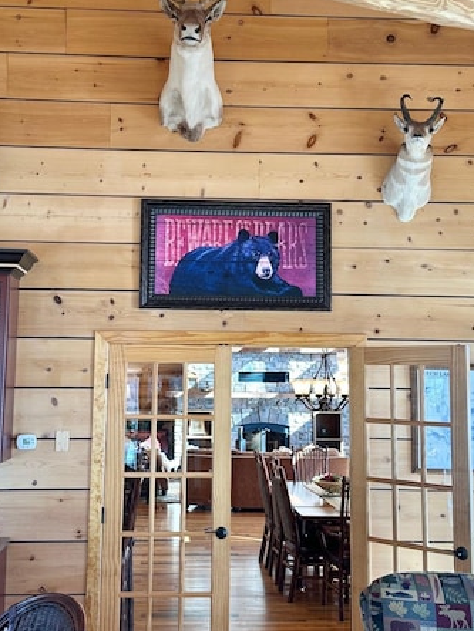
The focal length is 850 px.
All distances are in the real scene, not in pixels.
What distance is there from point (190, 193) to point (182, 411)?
128 centimetres

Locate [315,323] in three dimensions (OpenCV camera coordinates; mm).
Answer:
(461, 44, 4999)

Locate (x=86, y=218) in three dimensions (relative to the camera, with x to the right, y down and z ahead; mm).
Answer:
(-885, -573, 4919)

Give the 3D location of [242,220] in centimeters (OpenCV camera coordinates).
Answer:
(3, -56, 499)

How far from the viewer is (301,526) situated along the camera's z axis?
6881mm

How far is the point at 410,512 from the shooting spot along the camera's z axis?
16.2ft

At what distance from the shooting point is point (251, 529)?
10.5 m

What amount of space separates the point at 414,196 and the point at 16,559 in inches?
121

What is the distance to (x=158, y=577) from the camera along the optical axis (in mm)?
4852

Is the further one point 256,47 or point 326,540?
point 326,540

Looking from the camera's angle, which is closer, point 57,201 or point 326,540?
point 57,201

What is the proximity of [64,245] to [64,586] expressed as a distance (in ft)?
6.34

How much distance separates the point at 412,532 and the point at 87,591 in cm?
187

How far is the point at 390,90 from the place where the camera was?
515 centimetres

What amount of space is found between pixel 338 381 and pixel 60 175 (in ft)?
30.3

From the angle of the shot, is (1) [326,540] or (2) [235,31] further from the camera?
(1) [326,540]

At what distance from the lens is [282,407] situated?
14.0 metres

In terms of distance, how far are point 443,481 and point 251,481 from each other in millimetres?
7367

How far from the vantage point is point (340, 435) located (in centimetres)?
1337

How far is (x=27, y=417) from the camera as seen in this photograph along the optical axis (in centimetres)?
481

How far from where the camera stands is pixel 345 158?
508 centimetres
